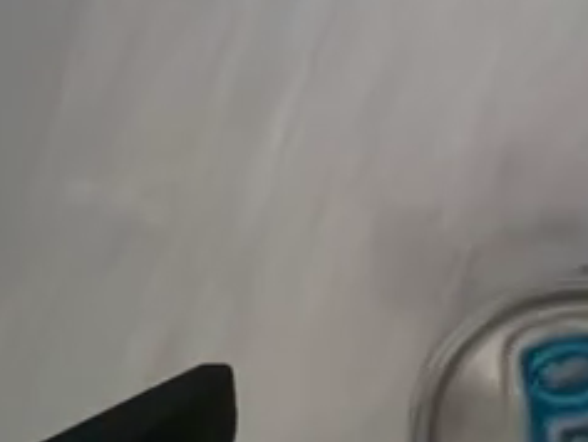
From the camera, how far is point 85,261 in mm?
286

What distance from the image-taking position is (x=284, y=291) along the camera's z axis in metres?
0.269

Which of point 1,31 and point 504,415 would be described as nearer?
point 504,415

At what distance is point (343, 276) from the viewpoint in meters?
0.264

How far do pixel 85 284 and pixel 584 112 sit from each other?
17.5cm

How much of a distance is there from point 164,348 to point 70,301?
1.44 inches

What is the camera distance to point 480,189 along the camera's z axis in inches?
9.86

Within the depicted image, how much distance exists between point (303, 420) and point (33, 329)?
0.099 metres

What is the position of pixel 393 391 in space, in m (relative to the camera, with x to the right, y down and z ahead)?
(0.033, 0.056, 0.262)

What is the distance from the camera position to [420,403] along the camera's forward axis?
260 millimetres

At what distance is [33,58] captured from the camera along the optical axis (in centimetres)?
28.6

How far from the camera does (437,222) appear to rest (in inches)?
10.02

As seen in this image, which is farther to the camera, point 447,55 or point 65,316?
point 65,316

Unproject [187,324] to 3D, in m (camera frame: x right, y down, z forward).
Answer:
(-0.035, 0.035, 0.279)

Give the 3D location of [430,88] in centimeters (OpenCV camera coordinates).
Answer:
(4.3, -4.2, 25.3)

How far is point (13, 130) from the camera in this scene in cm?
29.0

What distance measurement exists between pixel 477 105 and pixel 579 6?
0.141 ft

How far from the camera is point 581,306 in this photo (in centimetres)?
24.5

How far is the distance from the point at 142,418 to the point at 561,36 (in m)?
0.196

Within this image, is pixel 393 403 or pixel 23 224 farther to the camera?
pixel 23 224

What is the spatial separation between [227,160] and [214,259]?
3.3cm
